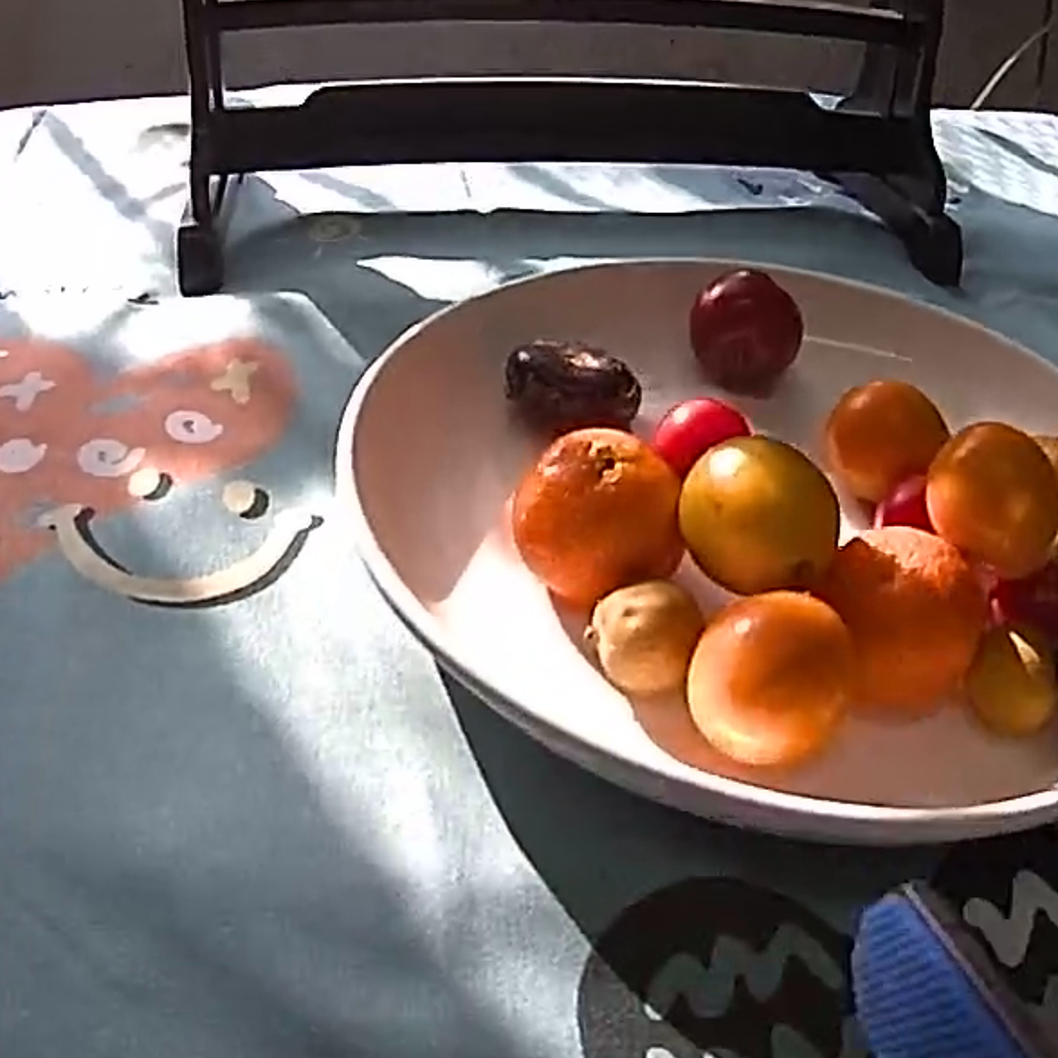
Which way, left or right, should the white plate at (431, 455) be dragged across the image to reach the red round fruit at (743, 325)?
A: right
B: left

A

Hey, quick question: would the red round fruit at (743, 325) be too wide for the gripper if the fingers open to 2 cm?
A: Yes
B: No

A

